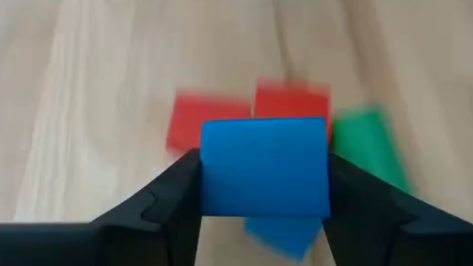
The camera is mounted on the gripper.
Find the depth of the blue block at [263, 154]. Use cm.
About 9.0 centimeters.
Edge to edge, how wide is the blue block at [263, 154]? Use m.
Somewhere near 0.036 meters.
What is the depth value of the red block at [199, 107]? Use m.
About 0.148 meters from the camera.
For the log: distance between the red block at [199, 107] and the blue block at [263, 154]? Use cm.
Looks like 6.5 centimeters.
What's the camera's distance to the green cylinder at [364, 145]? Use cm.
Roughly 14.0 centimeters from the viewpoint.
